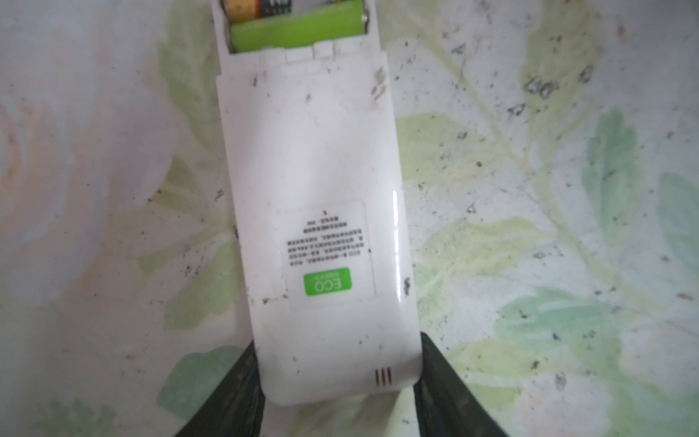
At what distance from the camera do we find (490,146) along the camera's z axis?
0.303ft

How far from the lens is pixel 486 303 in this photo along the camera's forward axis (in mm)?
95

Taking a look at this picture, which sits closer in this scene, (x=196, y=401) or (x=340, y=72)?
(x=340, y=72)

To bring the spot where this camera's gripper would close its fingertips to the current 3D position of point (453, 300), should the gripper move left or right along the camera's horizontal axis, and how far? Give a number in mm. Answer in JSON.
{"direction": "right", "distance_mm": 45}

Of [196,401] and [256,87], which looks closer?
[256,87]

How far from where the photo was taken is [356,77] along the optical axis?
0.077m

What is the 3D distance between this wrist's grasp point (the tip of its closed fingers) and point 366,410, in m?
0.027

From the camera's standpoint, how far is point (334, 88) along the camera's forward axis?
77mm

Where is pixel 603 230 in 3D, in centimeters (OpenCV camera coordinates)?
(10.1, 0.7, 9.4)

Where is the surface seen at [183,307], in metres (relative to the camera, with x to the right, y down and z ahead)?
(-0.062, 0.036, 0.096)

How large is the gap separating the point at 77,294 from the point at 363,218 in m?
0.116

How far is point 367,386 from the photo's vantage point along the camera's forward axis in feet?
0.264

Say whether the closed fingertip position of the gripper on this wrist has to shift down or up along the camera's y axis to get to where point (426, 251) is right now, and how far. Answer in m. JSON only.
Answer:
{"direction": "up", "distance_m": 0.036}

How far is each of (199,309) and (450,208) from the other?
0.104m

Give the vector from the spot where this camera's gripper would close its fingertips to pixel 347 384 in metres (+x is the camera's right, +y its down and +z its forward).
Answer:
(0.003, 0.003, -0.014)

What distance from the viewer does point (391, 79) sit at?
9.1cm

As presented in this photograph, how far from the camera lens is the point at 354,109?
77 mm

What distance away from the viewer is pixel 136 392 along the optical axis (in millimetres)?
98

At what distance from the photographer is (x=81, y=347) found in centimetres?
9.7

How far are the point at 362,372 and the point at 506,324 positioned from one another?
0.061 m

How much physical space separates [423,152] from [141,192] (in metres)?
0.109

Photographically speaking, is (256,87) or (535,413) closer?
(256,87)

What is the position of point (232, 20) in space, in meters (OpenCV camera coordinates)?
(-0.035, -0.058, 0.080)

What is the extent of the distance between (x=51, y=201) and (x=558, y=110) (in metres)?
0.196
